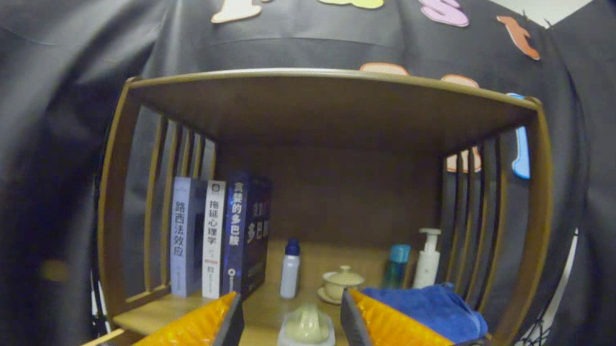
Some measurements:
What is the depth value of the spot at 406,153?
Options: 582 millimetres | 913 millimetres

582 millimetres

Report the depth value at the spot at 192,48.
Options: 1153 millimetres | 719 millimetres

719 millimetres

Is the spot at 446,118 in front of the spot at 340,285, as seen from the camera?
Options: No | Yes

Yes

Depth order question: does the spot at 454,262 come after the spot at 202,131 going away from the camera?
Options: No | Yes

No

What distance separates the spot at 224,262 from the camera?
Options: 426 millimetres | 1011 millimetres | 656 millimetres

426 millimetres

Any idea how far the spot at 446,118 is from the spot at 340,285?
Options: 699 millimetres | 371 millimetres

371 millimetres

